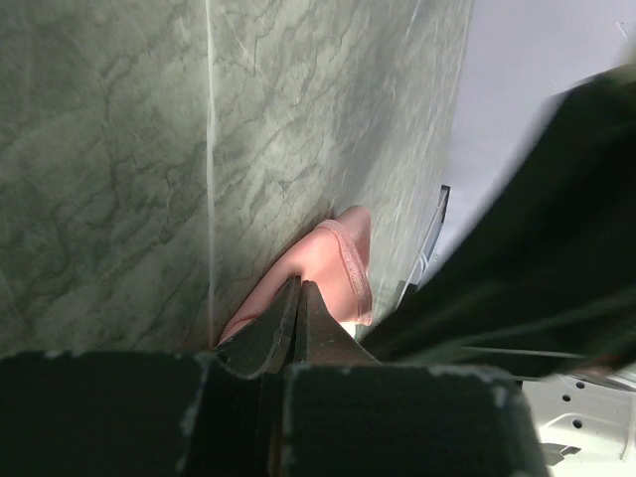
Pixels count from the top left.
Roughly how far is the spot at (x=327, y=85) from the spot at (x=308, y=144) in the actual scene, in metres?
Somewhere around 0.02 metres.
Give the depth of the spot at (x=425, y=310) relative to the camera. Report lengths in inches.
Roughly 6 inches.
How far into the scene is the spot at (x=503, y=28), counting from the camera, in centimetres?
Roughly 43 centimetres from the viewpoint.
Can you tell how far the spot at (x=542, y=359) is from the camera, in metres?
0.15 metres, roughly.
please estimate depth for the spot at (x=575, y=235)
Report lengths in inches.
4 inches.
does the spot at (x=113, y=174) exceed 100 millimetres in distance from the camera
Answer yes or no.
No.
